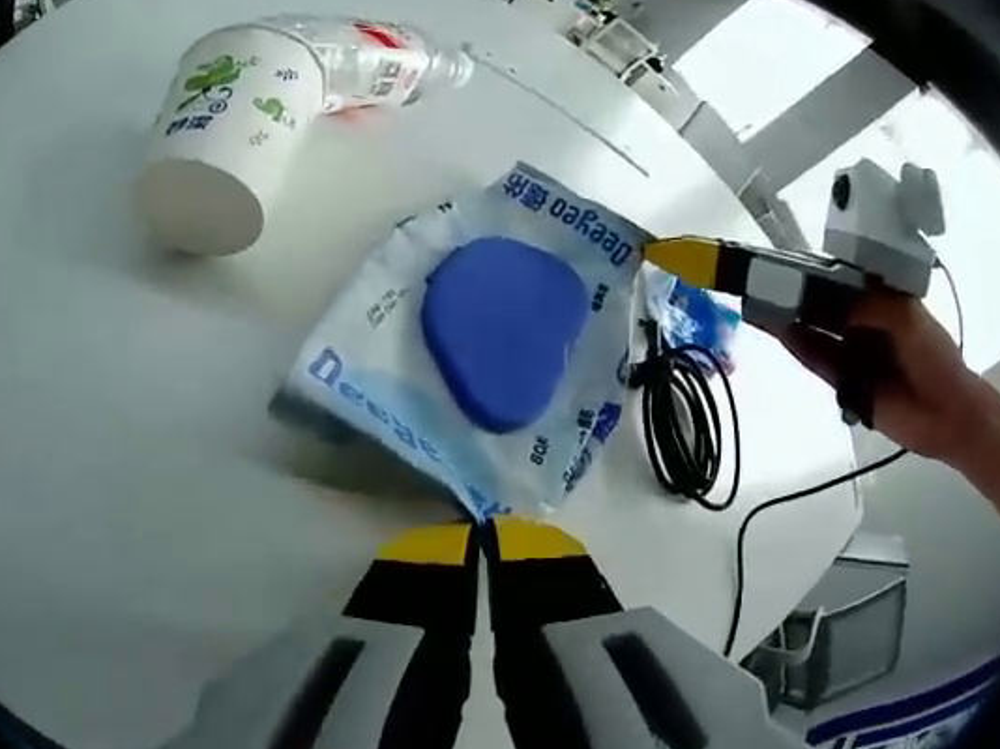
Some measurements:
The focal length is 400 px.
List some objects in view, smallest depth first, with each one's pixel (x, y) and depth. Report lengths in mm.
1. white paper cup: [240, 103], 91 mm
2. clear plastic bottle: [364, 62], 160 mm
3. coiled black cable: [680, 418], 251 mm

